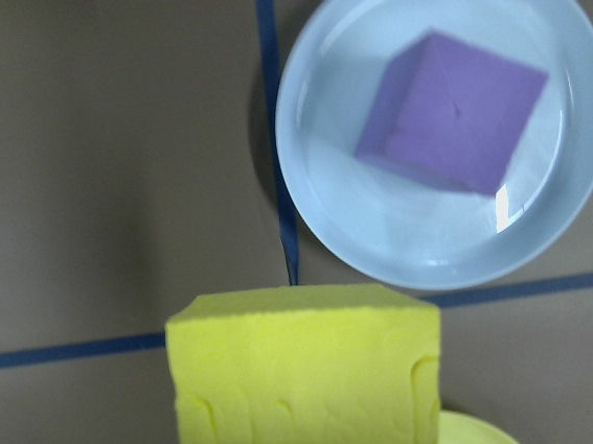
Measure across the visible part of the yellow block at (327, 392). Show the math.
Physical span ~ 6.0 cm
Edge pixels: (175, 392), (438, 392)
Span in pixels = 438 - 175 = 263 px
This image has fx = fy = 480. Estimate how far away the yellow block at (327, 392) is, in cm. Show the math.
Depth = focal length * physical span / span in pixels = 480 * 6.0 / 263 = 11.0 cm
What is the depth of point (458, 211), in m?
0.292
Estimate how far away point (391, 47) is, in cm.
27.5
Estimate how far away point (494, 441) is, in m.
0.313
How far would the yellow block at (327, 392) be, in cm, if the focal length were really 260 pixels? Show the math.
Depth = focal length * physical span / span in pixels = 260 * 6.0 / 263 = 5.9 cm
